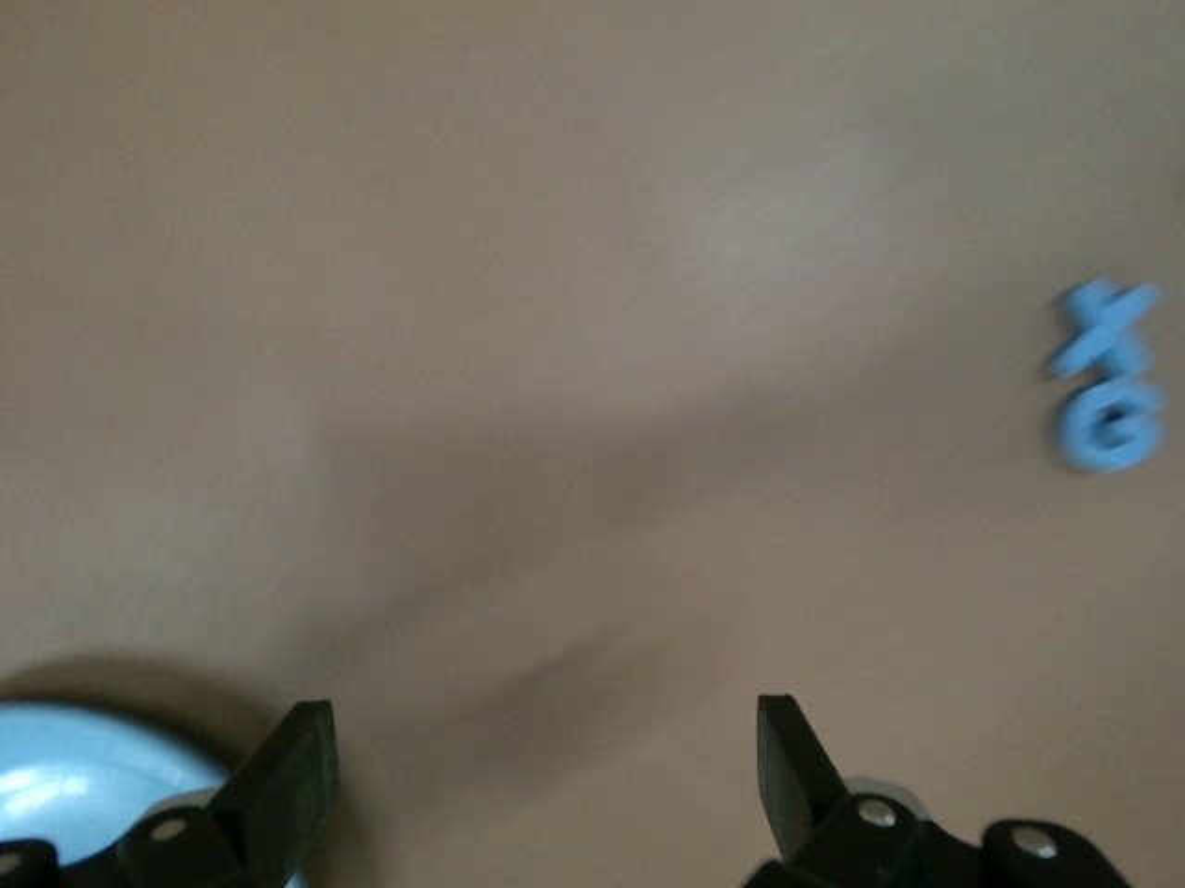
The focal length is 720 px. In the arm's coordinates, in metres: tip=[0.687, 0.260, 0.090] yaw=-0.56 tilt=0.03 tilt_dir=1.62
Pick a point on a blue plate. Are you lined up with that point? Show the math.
Blue plate: pixel (54, 768)
Spot straight below the gripper: (568, 590)
Offset right in the picture ≈ -0.185 m
Offset up in the picture ≈ -0.061 m
Picture right, in the arm's axes = (cos(yaw), sin(yaw)) = (cos(-0.56), sin(-0.56)) = (0.847, -0.531)
Picture up, in the arm's axes = (-sin(yaw), cos(yaw)) = (0.531, 0.847)
Move = offset right * picture right + offset up * picture up = -0.185 * (0.847, -0.531) + (-0.061) * (0.531, 0.847) = (-0.189, 0.047) m
New position = tip + move = (0.687, 0.260) + (-0.189, 0.047) = (0.498, 0.307) m
Distance to move = sqrt((-0.189)^2 + 0.047^2) = 0.195 m
Lined up (within 0.02 m)? 0.195 >= 0.02, so no
